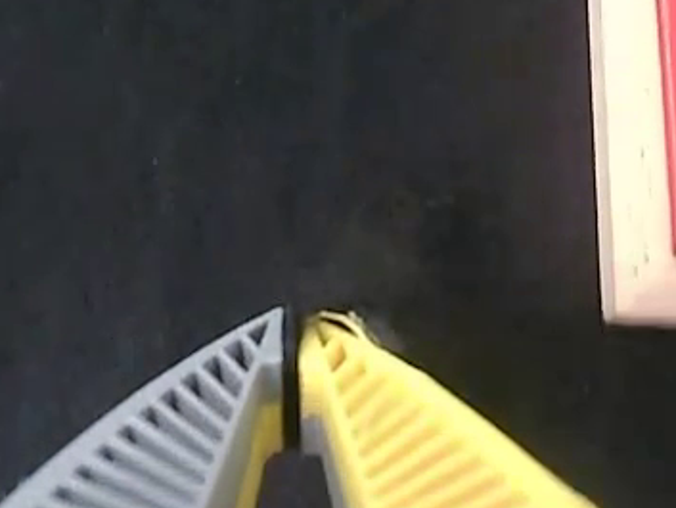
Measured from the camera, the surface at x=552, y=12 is 154 mm away.
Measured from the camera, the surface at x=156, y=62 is 158 mm away.
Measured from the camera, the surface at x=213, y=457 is 97 mm away.
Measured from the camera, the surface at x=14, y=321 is 152 mm away.
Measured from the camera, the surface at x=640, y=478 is 144 mm away.
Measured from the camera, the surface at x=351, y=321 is 148 mm away.
